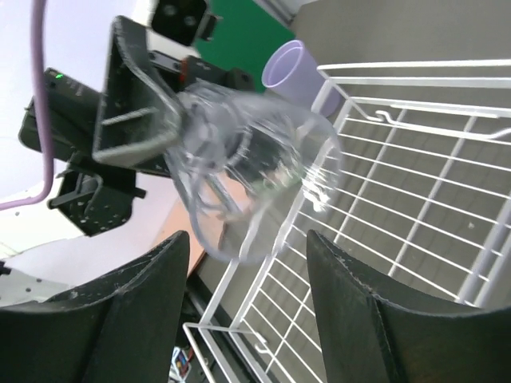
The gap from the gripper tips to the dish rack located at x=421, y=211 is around 12.4 inches.
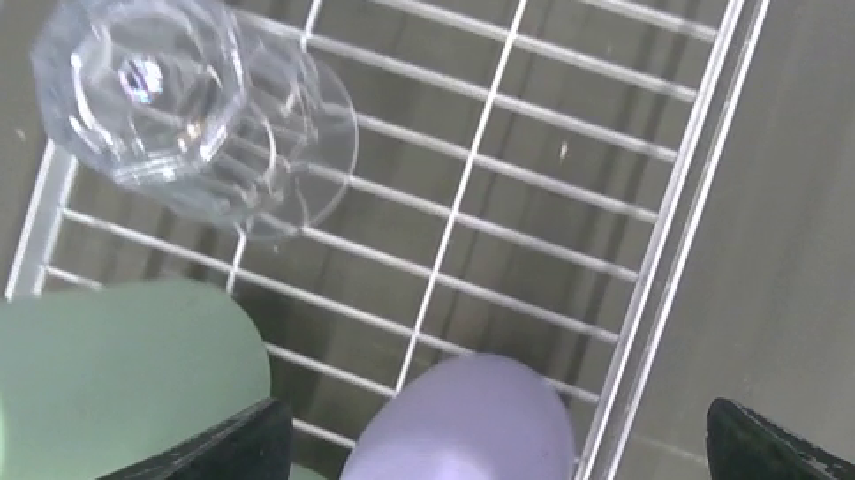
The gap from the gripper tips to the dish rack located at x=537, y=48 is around 9.2 inches.
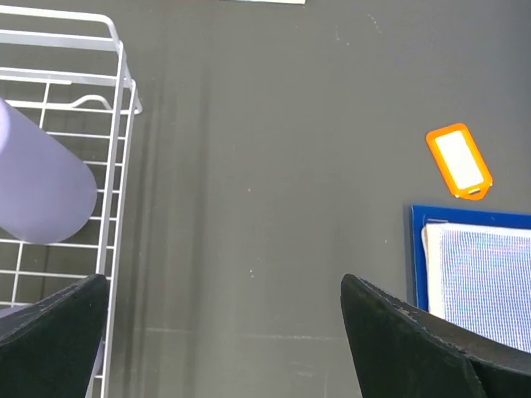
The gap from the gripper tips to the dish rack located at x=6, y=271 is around 12.2 inches.
